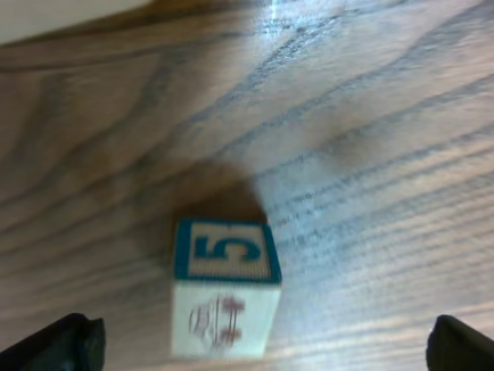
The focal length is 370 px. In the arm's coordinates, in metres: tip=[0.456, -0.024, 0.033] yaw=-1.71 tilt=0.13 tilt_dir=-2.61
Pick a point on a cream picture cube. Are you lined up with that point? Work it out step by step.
Cream picture cube: at (225, 291)
Going straight down, the gripper lands at: (245, 313)
Offset right in the picture ≈ -0.005 m
Offset up in the picture ≈ 0.008 m
Picture right, in the arm's axes = (cos(yaw), sin(yaw)) = (cos(-1.71), sin(-1.71)) = (-0.139, -0.990)
Picture up, in the arm's axes = (-sin(yaw), cos(yaw)) = (0.990, -0.139)
Move = offset right · picture right + offset up · picture up = -0.005 · (-0.139, -0.990) + 0.008 · (0.990, -0.139) = (0.009, 0.004) m
Target = tip + move = (0.456, -0.024) + (0.009, 0.004) = (0.465, -0.020) m
Distance to move = √(0.009² + 0.004²) = 0.010 m
Lined up (within 0.02 m)? 0.010 < 0.02, so yes
